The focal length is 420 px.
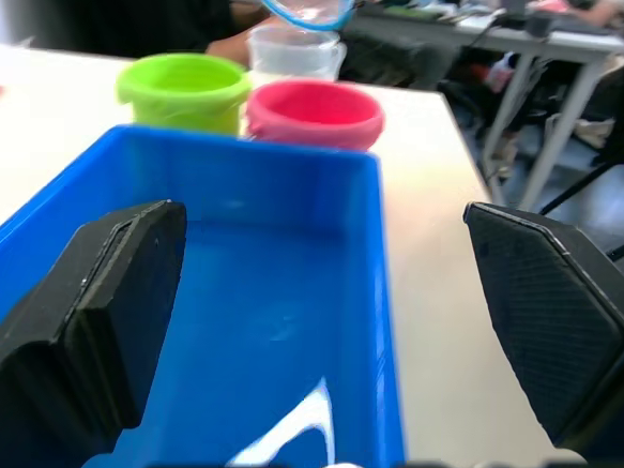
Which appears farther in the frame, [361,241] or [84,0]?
[84,0]

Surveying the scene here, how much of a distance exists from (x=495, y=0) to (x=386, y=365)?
4.639 feet

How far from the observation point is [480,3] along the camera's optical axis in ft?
4.066

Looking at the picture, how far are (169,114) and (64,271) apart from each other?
29.2cm

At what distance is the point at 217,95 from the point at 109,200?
11.9 centimetres

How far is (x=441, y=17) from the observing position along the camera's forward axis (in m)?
1.075

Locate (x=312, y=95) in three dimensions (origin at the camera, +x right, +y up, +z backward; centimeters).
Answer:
(-0.1, 12.8, -39.0)

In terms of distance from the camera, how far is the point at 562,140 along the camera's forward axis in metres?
1.212

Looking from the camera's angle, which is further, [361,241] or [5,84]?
[5,84]

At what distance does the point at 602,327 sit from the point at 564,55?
1.246 m

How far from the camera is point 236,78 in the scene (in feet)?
1.285

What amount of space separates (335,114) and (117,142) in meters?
0.193

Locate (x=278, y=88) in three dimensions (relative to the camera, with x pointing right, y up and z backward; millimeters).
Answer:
(-30, 130, -375)

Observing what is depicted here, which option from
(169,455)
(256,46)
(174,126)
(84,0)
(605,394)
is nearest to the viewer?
(605,394)

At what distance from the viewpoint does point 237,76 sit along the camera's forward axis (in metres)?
0.391

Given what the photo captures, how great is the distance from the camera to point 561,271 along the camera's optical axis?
67mm

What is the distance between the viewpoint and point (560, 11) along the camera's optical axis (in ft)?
4.171

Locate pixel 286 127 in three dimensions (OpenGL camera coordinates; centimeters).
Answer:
(-1.9, 7.8, -30.8)

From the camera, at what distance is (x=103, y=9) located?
35.51 inches

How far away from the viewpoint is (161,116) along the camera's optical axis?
327 mm

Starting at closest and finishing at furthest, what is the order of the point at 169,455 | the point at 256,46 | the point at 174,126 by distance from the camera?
1. the point at 169,455
2. the point at 174,126
3. the point at 256,46

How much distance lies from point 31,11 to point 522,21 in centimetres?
112.7

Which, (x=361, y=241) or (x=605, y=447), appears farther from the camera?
(x=361, y=241)
